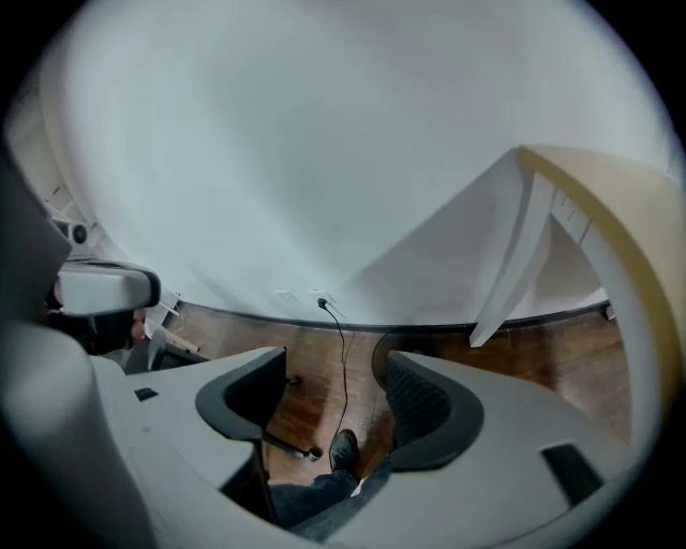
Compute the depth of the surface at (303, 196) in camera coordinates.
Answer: 0.313 m from the camera.
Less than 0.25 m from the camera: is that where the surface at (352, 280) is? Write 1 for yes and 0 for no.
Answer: 0
